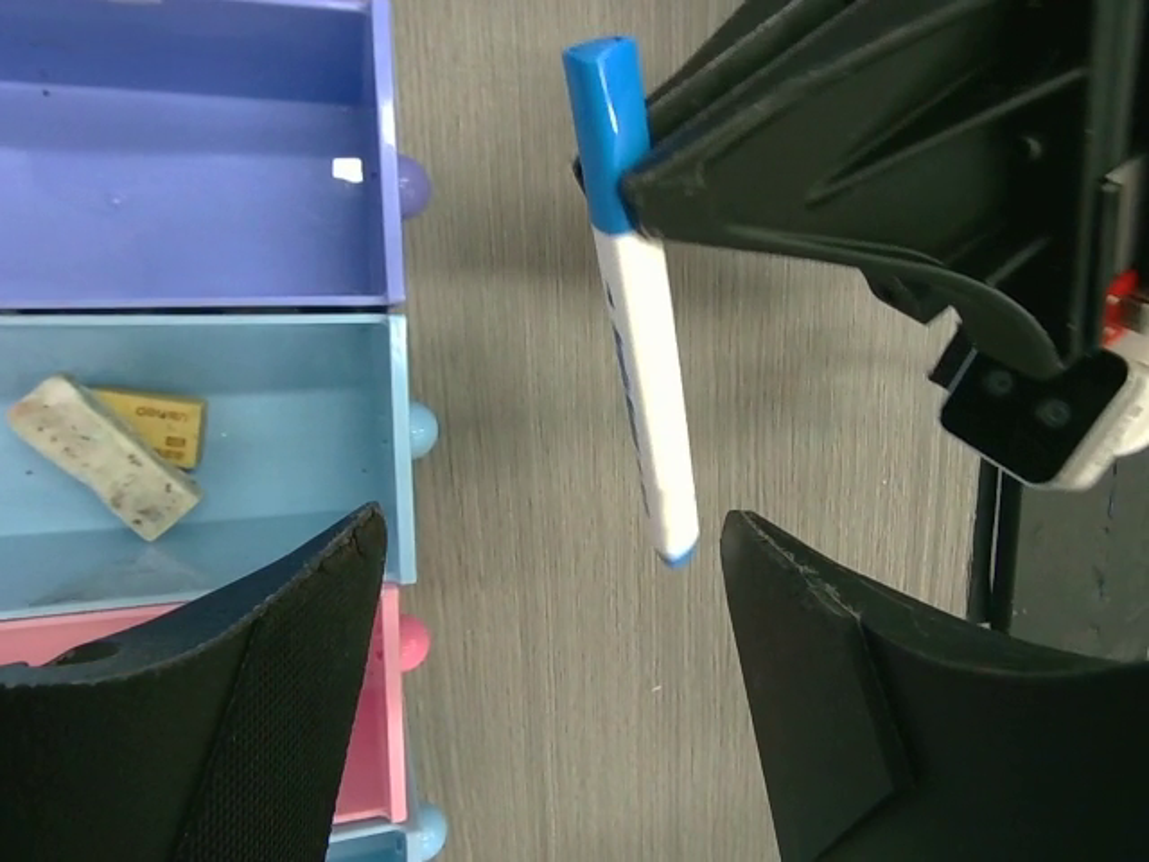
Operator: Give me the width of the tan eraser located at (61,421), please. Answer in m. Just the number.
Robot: 0.021
